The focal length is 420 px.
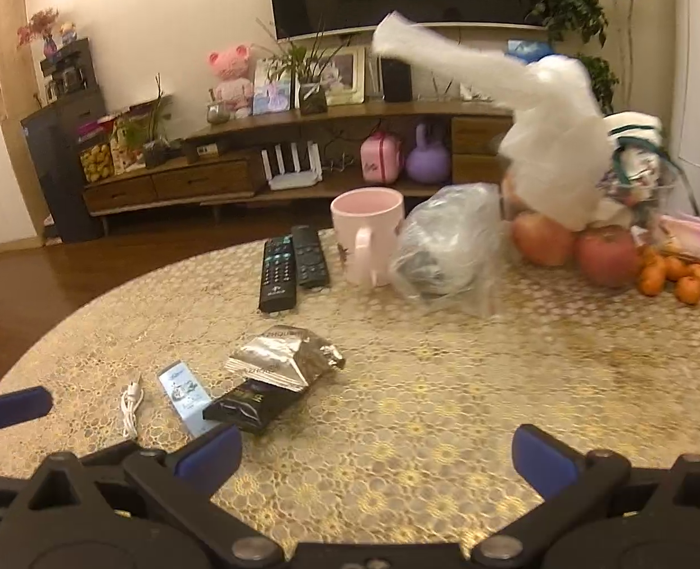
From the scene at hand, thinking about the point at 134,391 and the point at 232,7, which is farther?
the point at 232,7

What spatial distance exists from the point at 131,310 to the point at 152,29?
6.679 ft

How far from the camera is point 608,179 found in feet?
1.175

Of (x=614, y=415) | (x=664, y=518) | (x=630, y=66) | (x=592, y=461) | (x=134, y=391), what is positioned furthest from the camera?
(x=630, y=66)

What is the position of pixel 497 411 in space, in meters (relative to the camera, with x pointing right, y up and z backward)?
(0.120, -0.102, -0.315)

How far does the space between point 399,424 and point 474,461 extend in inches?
2.70

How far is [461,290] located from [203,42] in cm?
201.9

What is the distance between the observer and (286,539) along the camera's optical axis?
244 millimetres

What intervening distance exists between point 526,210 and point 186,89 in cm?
204.4

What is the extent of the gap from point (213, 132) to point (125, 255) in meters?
0.767

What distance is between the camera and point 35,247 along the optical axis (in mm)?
2486

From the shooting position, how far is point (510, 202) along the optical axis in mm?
480

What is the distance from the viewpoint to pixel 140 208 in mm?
2005

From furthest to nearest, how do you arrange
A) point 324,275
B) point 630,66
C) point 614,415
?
point 630,66 > point 324,275 > point 614,415

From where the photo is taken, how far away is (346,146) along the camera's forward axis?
1.835 metres

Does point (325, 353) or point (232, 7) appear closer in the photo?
point (325, 353)

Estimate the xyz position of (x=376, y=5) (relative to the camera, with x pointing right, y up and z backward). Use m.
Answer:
(0.086, 1.186, -1.479)

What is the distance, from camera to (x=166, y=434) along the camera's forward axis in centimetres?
33.7

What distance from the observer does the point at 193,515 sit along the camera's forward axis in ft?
0.197

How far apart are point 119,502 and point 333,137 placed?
1900mm

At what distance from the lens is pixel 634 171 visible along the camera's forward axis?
38.7 cm

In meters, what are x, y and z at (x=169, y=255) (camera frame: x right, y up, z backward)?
(-0.821, 0.146, -1.780)

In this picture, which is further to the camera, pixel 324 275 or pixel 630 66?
pixel 630 66
